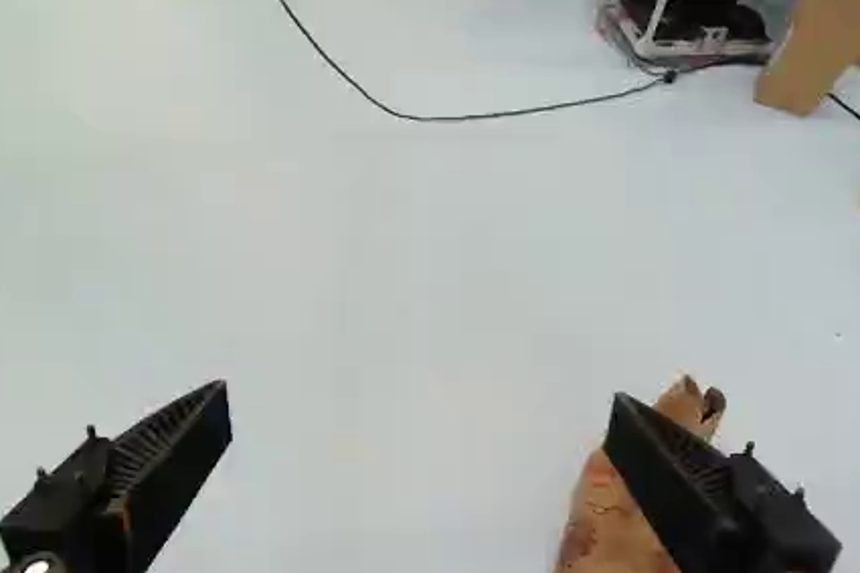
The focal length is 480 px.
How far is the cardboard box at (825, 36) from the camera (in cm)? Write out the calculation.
Physical span ≈ 26.7 cm
Edge pixels: (794, 15), (859, 59)
Span in pixels = √((859 − 794)² + (59 − 15)²) = 78 px
Distance from the camera = focal length × physical span / span in pixels = 480 × 26.7 / 78 = 164.3 cm
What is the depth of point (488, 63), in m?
1.910
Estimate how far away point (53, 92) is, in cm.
171.8
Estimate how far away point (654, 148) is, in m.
1.611
